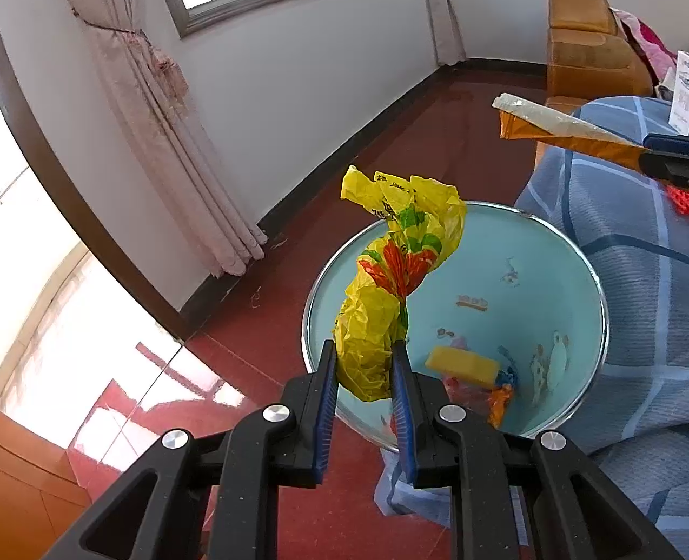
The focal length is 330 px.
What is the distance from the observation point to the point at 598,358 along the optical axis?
158 millimetres

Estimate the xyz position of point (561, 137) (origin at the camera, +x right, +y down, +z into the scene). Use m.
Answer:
(0.131, -0.087, 0.158)

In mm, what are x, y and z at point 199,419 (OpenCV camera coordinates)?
(-448, 430, 893)

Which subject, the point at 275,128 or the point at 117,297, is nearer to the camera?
the point at 275,128

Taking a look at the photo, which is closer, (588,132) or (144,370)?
(588,132)

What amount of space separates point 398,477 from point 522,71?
2.759m

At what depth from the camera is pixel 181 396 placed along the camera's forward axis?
3.162 feet

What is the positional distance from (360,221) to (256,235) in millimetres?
422

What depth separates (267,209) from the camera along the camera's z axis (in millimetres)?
1285

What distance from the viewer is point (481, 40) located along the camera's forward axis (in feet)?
6.202

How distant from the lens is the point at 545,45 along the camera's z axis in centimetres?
165.8

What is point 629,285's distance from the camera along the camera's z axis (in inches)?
7.09

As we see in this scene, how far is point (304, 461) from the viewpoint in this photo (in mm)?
66

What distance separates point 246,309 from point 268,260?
0.228 meters

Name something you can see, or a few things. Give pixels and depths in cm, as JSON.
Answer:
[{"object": "light-blue bin", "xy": [567, 259], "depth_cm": 22.4}]

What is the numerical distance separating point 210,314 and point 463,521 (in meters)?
1.221

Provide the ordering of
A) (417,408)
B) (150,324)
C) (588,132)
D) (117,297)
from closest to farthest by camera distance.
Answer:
(417,408) → (588,132) → (150,324) → (117,297)

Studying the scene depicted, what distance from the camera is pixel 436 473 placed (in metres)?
0.063
